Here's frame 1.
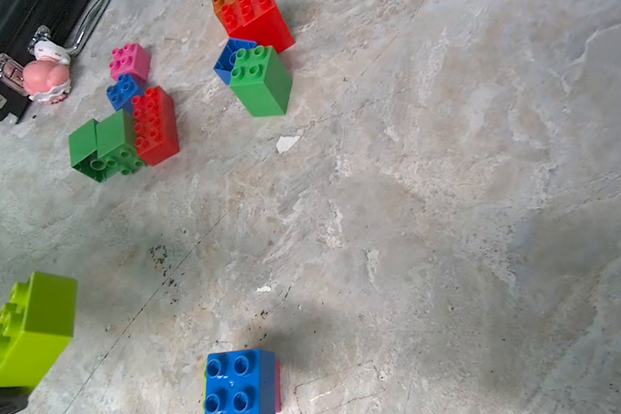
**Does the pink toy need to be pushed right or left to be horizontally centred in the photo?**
Right

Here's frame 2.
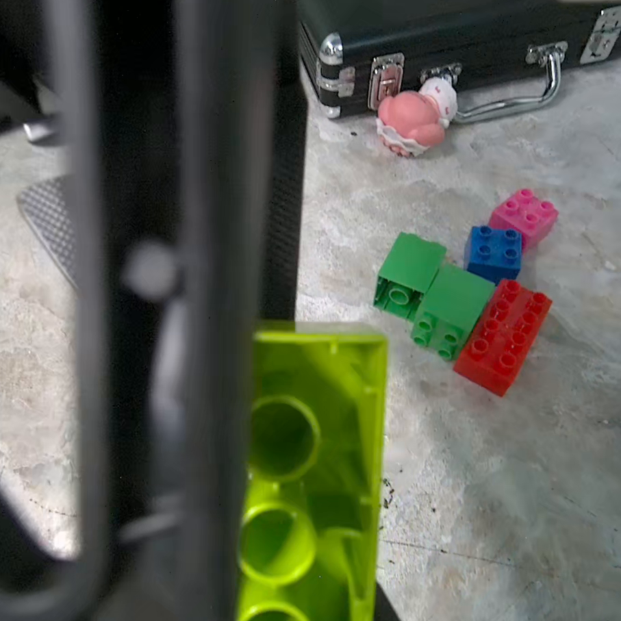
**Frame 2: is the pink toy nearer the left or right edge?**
Right

